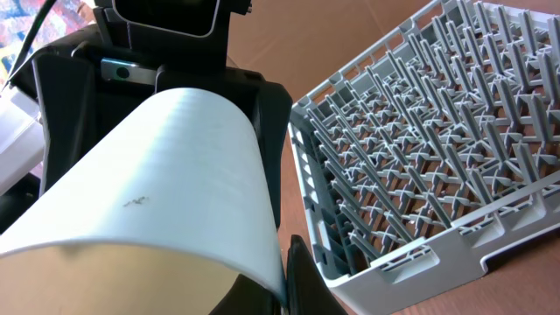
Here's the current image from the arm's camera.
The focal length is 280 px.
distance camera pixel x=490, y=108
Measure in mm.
About 442 millimetres from the camera.

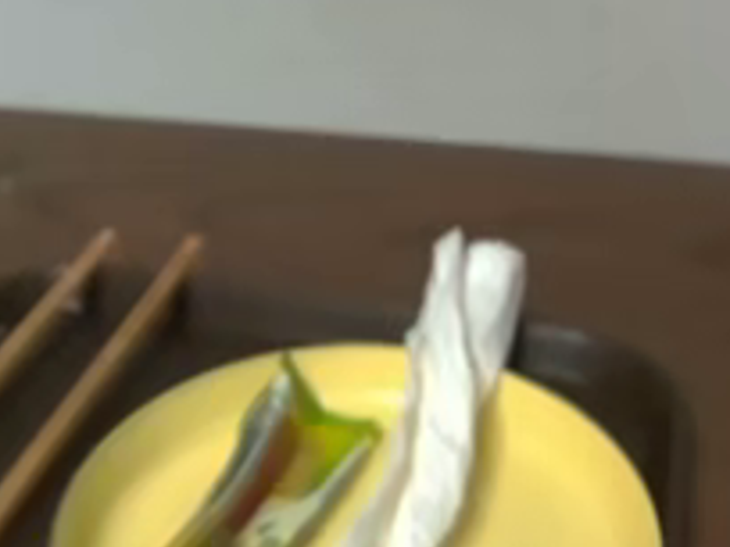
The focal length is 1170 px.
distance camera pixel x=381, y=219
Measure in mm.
About 570 millimetres from the camera.

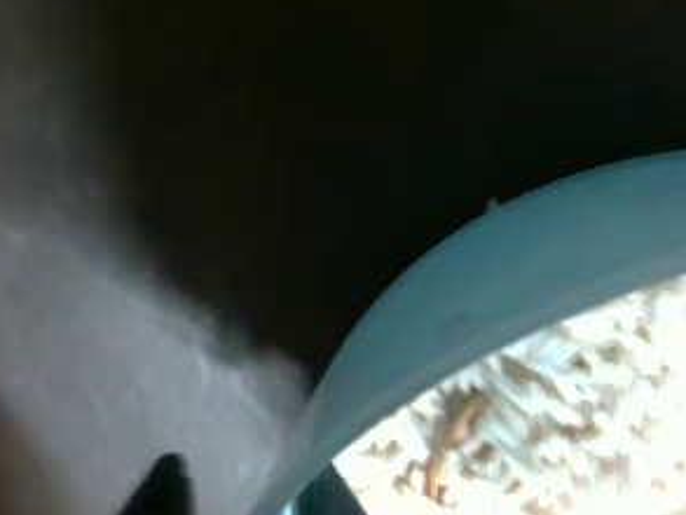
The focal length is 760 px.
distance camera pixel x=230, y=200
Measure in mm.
About 101 millimetres from the camera.

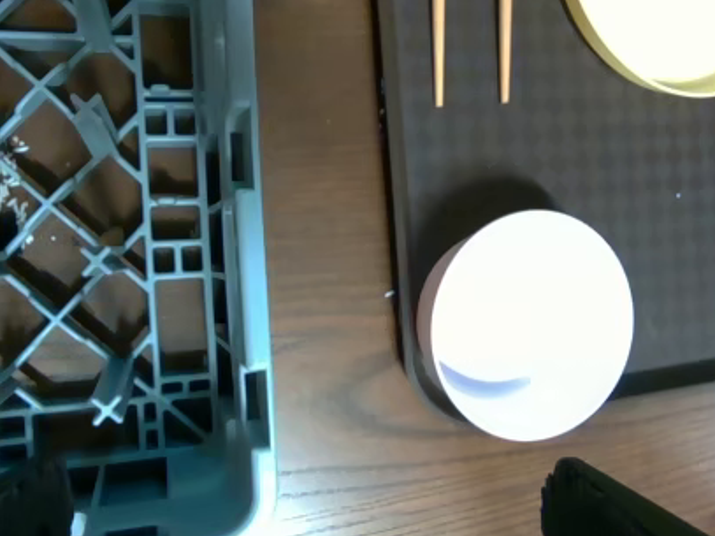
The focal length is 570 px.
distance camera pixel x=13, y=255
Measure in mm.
About 261 millimetres from the camera.

